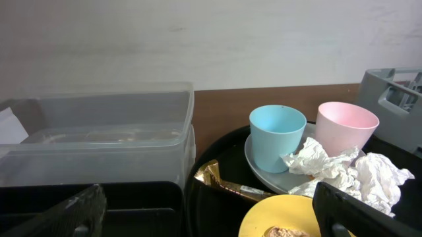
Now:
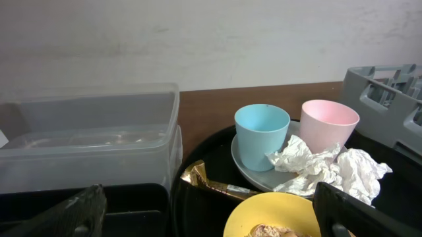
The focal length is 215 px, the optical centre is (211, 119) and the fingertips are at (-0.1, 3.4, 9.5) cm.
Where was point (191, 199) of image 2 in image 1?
[204, 199]
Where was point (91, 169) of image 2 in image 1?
[106, 165]
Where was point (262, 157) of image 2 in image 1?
[276, 159]
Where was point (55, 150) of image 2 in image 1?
[74, 146]
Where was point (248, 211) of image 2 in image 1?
[262, 213]
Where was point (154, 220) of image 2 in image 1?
[168, 218]
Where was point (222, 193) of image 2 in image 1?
[236, 194]
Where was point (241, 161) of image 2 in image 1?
[254, 162]
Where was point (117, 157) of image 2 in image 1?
[131, 154]
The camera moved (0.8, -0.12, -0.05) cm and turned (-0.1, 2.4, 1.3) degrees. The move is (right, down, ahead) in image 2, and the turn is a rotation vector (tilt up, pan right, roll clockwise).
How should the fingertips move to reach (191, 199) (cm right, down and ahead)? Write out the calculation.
Same point in image 1: (204, 199)
Lens distortion: small
With the camera's turn undone = (204, 199) rotated by (0.1, -2.4, -1.3) degrees = (197, 199)
Disparity in x = 197 - 191 = 6 px, too small to triangulate
Estimated depth ~ 29.5 cm
Right of the camera = (x - centre x) * depth / focal length = (191 - 211) * 29.5 / 215 = -2.7 cm
Down from the camera = (y - centre y) * depth / focal length = (199 - 119) * 29.5 / 215 = 11.0 cm
Offset = (right, down, depth) - fingertips = (-2.7, 11.0, 29.5) - (-0.1, 3.4, 9.5) = (-2.6, 7.6, 20.0) cm
Would closing now pinch that exact spot? no
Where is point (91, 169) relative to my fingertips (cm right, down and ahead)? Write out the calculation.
Same point in image 1: (106, 165)
Lens distortion: small
With the camera's turn undone = (106, 165) rotated by (0.1, -2.4, -1.3) degrees = (96, 168)
Disparity in x = 96 - 91 = 5 px, too small to triangulate
Estimated depth ~ 25.2 cm
Right of the camera ~ -14.3 cm
Down from the camera ~ 6.0 cm
Offset = (right, down, depth) - fingertips = (-14.3, 6.0, 25.2) - (-0.1, 3.4, 9.5) = (-14.2, 2.6, 15.7) cm
Would closing now pinch that exact spot? no
